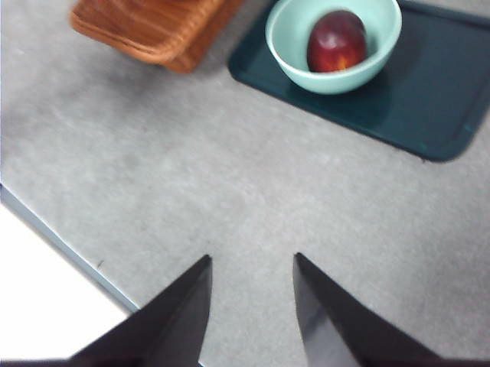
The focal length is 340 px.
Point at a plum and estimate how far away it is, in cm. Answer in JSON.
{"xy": [335, 40], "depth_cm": 31.4}
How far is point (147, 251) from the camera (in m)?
0.347
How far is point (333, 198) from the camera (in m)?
0.319
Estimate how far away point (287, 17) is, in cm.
35.4
